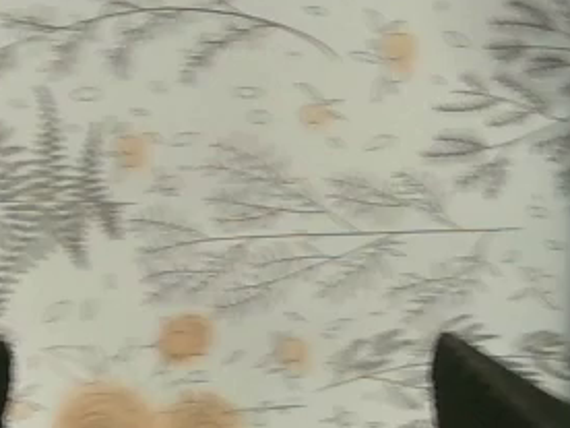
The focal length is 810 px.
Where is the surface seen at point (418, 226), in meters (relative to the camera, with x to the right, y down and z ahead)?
(0.054, 0.005, 0.335)

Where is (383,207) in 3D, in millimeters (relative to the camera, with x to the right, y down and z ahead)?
(39, -2, 335)

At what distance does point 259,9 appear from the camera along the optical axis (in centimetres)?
33.4

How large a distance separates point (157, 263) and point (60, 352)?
57mm

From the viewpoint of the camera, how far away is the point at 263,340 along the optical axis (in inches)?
13.24

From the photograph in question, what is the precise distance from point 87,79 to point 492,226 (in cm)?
17.6

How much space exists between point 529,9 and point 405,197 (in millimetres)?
89

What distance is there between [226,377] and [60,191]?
0.10 metres

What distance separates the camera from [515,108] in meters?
0.33

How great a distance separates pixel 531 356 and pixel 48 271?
0.666ft

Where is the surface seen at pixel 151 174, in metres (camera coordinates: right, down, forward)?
(-0.056, -0.016, 0.335)

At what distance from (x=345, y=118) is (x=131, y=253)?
0.342 ft

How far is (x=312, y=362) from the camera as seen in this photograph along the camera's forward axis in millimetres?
336

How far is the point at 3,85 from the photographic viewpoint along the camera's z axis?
0.34 metres

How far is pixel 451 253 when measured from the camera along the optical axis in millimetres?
335

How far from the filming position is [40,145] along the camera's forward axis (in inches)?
13.21

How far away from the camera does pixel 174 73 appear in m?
0.34

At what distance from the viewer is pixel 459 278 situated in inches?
13.19
